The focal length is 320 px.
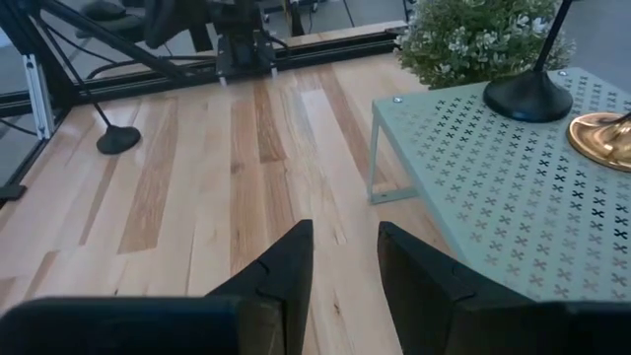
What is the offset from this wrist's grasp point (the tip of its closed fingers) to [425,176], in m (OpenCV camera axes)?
(0.067, -0.021, 0.117)

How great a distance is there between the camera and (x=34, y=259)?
0.365m

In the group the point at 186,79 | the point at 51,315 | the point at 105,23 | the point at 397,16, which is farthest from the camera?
the point at 397,16

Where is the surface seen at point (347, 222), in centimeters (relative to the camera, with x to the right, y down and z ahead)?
(3.7, 5.0, 37.1)

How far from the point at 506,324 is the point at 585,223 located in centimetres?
19.7

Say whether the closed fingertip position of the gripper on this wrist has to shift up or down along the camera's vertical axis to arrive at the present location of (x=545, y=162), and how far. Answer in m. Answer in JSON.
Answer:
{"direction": "up", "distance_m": 0.031}

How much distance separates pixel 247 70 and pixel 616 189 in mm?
584

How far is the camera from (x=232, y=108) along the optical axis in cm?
57.0

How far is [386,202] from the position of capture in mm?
387

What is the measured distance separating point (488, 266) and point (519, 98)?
16.5 centimetres

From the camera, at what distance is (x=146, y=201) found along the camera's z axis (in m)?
0.420

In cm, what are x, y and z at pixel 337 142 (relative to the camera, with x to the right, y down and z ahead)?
(3.2, -5.5, 47.8)

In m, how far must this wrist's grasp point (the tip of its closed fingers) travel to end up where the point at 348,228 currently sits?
0.260

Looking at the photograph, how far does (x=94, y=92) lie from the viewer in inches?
24.47

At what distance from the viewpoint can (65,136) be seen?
546mm

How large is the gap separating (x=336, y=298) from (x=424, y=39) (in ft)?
0.998

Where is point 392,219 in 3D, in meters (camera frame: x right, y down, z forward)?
(0.089, 0.046, 0.369)

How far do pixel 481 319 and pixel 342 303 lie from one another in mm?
271

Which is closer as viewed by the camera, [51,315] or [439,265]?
[51,315]

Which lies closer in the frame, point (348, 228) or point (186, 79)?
point (348, 228)

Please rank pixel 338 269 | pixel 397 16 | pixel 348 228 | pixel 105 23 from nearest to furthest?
pixel 338 269 → pixel 348 228 → pixel 105 23 → pixel 397 16

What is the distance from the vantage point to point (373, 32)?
0.741m

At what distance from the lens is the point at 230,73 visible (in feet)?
2.054

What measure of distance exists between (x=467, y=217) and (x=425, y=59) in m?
0.247

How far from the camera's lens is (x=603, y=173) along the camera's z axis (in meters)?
0.215

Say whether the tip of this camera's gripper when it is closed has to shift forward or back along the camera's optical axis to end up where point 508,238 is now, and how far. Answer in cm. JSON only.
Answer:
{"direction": "forward", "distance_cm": 7.6}

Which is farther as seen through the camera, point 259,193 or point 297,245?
point 259,193
